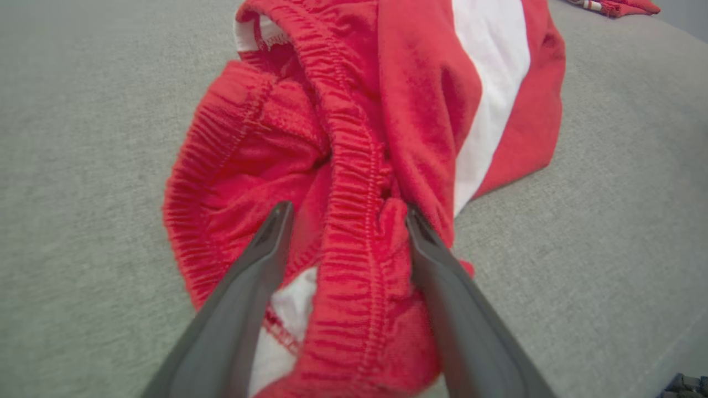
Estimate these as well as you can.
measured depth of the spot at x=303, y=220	4.0 in.
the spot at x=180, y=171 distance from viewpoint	4.0 in.
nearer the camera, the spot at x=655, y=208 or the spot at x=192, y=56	The spot at x=655, y=208.
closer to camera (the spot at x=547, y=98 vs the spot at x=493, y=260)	The spot at x=493, y=260.
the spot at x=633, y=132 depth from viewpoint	6.9 in.
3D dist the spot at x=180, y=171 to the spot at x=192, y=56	4.7 in.
